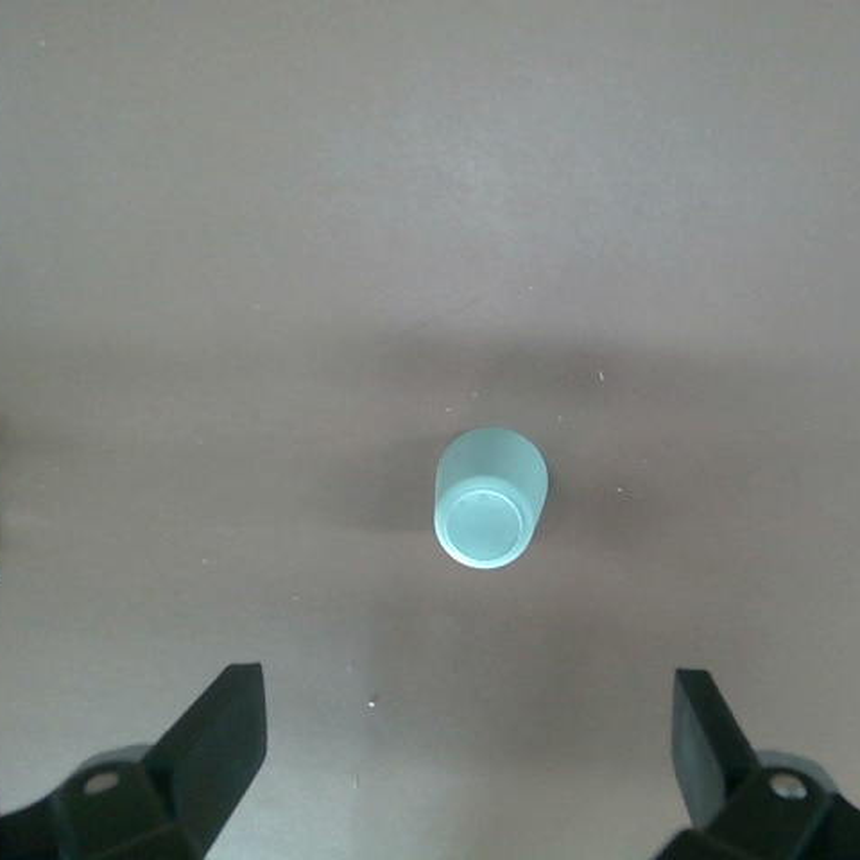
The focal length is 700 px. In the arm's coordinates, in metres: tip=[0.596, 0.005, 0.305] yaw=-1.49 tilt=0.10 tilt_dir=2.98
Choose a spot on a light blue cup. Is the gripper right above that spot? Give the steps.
Light blue cup: pixel (491, 484)
Where the gripper would land: (512, 424)
Error right in the image ≈ -0.010 m
Error up in the image ≈ -0.018 m
Image right, in the arm's axes = (cos(yaw), sin(yaw)) = (cos(-1.49), sin(-1.49)) = (0.081, -0.997)
Image up, in the arm's axes = (-sin(yaw), cos(yaw)) = (0.997, 0.081)
Move = error right * image right + error up * image up = -0.010 * (0.081, -0.997) + (-0.018) * (0.997, 0.081) = (-0.019, 0.009) m
Goal = tip + move = (0.596, 0.005) + (-0.019, 0.009) = (0.577, 0.014) m
Length of the move = sqrt((-0.019)^2 + 0.009^2) = 0.021 m
Lined up (within 0.02 m)? 0.021 >= 0.02, so no
